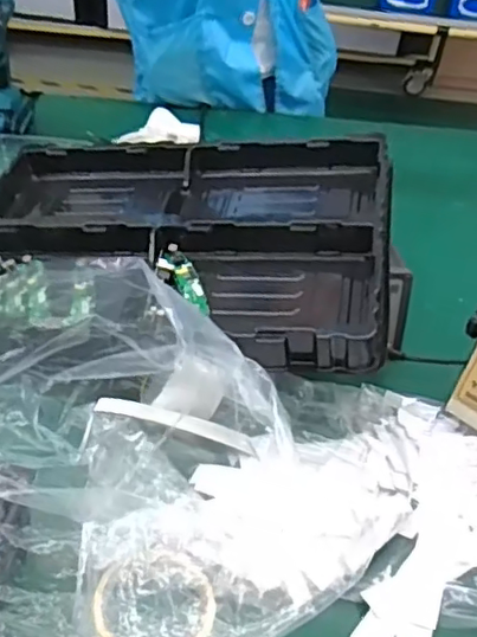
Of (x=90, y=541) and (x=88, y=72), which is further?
(x=88, y=72)

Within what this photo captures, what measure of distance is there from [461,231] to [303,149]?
0.24 m

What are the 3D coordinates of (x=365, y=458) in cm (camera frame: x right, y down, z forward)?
(11.2, 12.5, 61.2)

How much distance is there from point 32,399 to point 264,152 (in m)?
0.41

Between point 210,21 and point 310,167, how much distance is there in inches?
16.74

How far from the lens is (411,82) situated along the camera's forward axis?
2685 millimetres

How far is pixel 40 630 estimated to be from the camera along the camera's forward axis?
440 millimetres

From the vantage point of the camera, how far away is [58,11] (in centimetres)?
259.3

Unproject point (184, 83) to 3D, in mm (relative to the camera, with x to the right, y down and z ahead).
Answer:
(-90, -380, 1138)

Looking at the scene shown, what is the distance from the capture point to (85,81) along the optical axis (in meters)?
2.67

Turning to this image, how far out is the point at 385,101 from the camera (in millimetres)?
2747

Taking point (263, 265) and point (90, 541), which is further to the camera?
point (263, 265)

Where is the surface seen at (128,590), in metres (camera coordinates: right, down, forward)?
(-0.077, 0.190, 0.468)

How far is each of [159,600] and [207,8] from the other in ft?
3.00

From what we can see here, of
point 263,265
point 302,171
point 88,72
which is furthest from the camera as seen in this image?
point 88,72

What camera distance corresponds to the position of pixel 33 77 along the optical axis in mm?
2691

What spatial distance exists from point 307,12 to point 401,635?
98.3 centimetres

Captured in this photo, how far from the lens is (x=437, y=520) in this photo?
58.9cm

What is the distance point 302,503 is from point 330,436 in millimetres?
73

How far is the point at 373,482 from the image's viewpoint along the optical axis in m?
0.59

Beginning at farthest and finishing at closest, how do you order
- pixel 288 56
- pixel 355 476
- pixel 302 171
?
pixel 288 56 → pixel 302 171 → pixel 355 476

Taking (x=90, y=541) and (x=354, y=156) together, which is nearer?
(x=90, y=541)

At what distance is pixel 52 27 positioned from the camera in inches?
103.34
